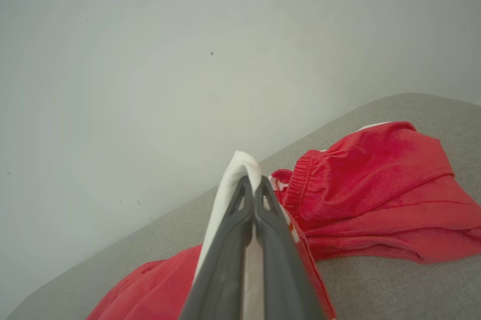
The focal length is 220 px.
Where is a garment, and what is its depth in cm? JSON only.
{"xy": [377, 202], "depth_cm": 17.5}
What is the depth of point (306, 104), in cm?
47.1
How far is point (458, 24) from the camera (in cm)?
40.1
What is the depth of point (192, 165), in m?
0.525
